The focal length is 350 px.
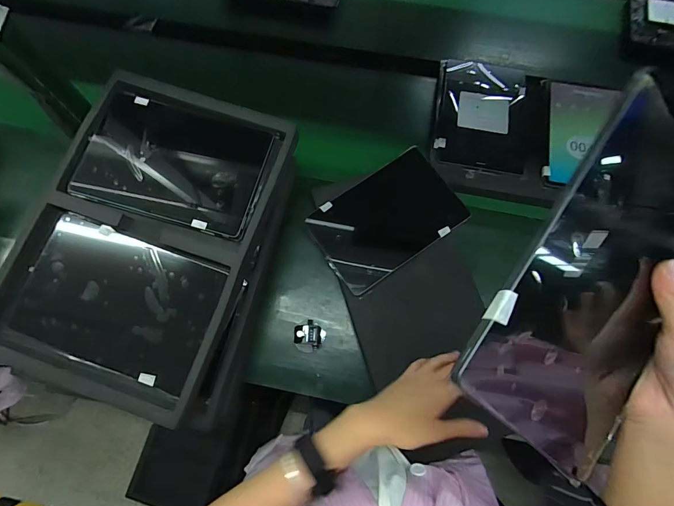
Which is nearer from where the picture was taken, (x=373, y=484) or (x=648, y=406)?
(x=648, y=406)

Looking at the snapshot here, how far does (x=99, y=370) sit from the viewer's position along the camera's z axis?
0.447m

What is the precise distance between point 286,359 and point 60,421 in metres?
1.173

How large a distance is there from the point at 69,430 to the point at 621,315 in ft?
5.263

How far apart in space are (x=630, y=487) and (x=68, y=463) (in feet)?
5.157

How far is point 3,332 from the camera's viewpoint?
1.479 feet

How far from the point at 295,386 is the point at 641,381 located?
452 millimetres

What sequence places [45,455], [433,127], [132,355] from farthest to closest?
[45,455] > [433,127] > [132,355]

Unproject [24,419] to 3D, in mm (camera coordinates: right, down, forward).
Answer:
(-1113, 594, 1234)

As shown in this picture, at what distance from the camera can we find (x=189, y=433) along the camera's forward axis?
1.017 meters

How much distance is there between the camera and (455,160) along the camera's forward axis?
0.698m

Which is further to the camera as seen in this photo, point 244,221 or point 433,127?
point 433,127

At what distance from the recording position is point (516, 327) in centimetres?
77.9

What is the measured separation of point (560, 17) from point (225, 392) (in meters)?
1.187

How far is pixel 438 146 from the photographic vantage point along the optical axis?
0.704 meters

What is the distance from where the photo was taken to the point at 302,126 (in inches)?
30.65

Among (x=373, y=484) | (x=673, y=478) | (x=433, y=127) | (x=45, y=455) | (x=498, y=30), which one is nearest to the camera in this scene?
(x=673, y=478)

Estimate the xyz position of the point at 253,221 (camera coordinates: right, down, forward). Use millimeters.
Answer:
(-113, -42, 473)

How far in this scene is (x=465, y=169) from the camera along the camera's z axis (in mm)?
697

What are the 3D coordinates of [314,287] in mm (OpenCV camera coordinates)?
(-41, 62, 635)

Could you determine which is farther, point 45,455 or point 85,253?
point 45,455

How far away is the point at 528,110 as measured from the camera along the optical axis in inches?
29.70

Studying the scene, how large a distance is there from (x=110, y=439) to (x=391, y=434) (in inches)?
49.36
